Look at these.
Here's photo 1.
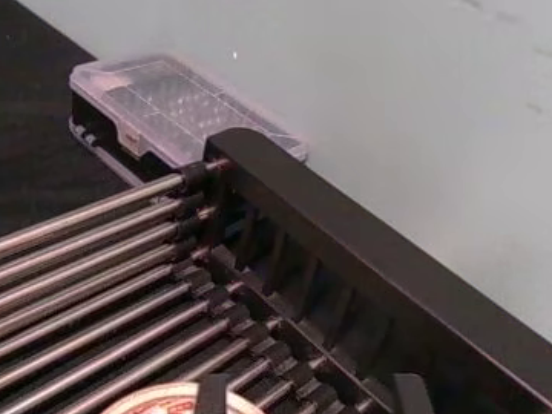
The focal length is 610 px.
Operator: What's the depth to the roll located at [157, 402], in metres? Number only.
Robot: 0.260
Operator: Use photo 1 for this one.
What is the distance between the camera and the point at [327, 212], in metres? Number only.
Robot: 0.288
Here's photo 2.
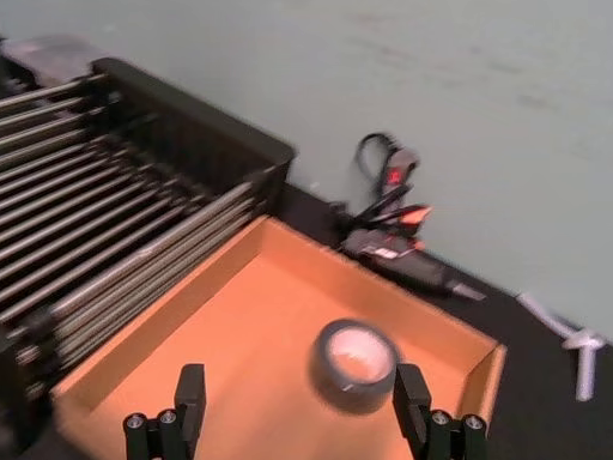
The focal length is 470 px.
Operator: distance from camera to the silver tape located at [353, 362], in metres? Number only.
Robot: 0.332
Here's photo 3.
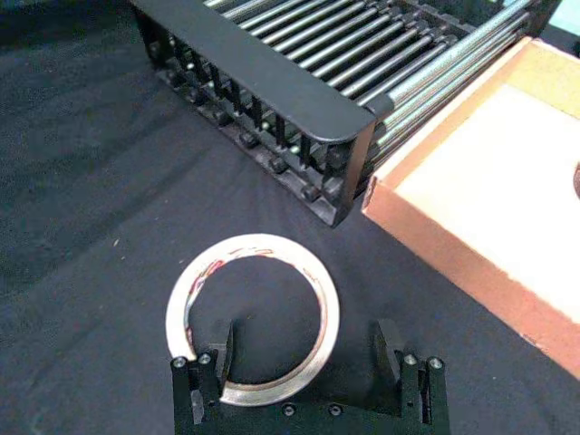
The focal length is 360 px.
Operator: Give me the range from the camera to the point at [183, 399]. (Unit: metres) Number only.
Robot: 0.141
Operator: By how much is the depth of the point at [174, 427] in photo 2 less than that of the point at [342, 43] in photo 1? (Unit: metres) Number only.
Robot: 0.221
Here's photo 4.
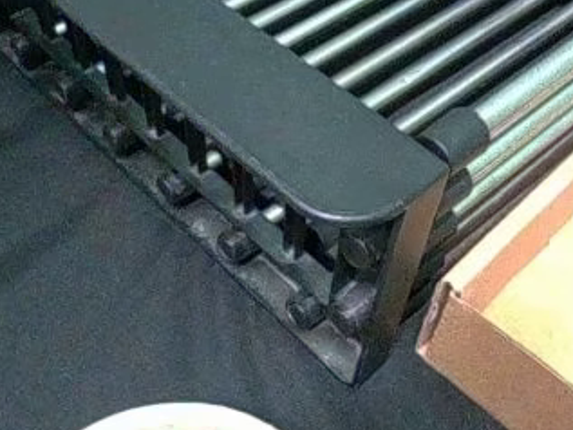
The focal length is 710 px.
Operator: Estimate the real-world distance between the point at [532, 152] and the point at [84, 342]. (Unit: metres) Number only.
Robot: 0.144
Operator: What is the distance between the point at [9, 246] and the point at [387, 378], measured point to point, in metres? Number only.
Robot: 0.132
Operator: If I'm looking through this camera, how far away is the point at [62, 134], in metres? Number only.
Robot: 0.274
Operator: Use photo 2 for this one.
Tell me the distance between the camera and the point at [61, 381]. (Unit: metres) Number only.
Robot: 0.231
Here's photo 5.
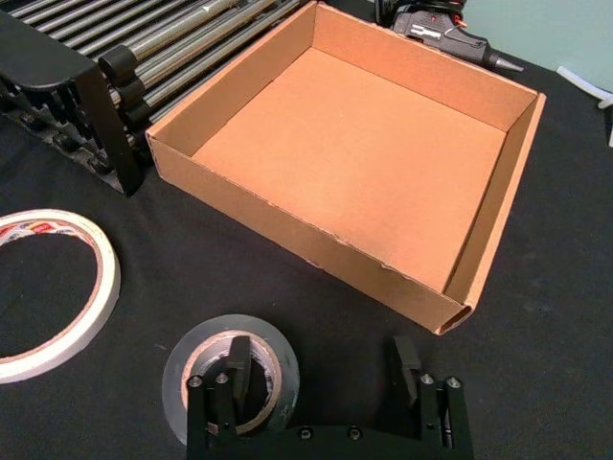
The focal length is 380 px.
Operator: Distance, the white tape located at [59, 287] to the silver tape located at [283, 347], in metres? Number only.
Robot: 0.126
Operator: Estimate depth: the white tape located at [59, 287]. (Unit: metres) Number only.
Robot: 0.200
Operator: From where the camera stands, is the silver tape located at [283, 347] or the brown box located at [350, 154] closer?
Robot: silver tape
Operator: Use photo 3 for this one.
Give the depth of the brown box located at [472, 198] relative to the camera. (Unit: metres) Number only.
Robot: 0.242
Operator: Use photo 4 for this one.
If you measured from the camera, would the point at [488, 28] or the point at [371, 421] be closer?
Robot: point at [371, 421]
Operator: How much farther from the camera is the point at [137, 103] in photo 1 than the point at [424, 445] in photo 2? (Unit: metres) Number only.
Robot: 0.262
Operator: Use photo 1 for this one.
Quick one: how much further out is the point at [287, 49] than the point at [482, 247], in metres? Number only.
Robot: 0.059
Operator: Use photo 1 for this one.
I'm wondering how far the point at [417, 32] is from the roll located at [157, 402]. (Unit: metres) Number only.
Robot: 0.233
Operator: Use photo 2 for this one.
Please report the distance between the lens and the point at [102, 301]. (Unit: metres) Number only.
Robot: 0.246
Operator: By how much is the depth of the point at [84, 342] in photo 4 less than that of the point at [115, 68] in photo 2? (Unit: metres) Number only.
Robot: 0.205
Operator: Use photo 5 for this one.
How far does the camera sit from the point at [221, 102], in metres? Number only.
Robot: 0.259
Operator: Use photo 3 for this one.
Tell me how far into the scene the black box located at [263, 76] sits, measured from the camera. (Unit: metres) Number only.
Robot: 0.175
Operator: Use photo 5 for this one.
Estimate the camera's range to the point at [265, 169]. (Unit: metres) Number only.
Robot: 0.259
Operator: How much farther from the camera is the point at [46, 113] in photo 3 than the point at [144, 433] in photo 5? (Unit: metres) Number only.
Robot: 0.119
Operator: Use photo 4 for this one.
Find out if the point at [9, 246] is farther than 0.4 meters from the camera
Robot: No
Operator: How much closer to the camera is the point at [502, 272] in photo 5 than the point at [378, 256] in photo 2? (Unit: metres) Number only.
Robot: 0.166
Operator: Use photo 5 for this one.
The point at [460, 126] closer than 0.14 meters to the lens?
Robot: No
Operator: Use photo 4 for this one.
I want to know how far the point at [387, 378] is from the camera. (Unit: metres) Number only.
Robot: 0.209
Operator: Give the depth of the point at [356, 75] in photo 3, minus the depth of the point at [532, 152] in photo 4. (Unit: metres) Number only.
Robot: 0.099
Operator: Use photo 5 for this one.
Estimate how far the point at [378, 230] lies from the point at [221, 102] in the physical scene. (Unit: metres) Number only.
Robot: 0.139
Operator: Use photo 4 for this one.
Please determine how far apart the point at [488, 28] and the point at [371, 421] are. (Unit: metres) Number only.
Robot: 0.179
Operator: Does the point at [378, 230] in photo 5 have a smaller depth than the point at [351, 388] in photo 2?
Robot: Yes
